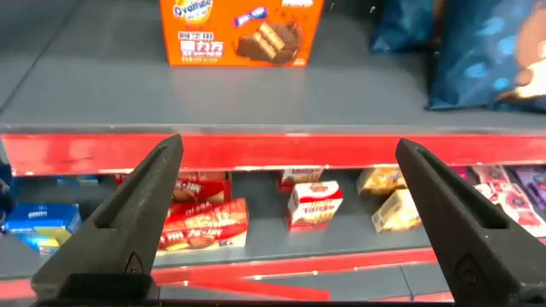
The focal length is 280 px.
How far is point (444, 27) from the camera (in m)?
0.342
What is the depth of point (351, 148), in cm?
29.0
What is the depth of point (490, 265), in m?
0.070
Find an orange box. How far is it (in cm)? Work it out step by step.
Location: (243, 31)
Endpoints: (164, 34), (315, 34)
Apparent size = 315 - 164 = 151 px
Real size ≈ 16.2 cm
Depth = focal length * real size / apparent size = 280 * 16.2 / 151 = 30.0 cm
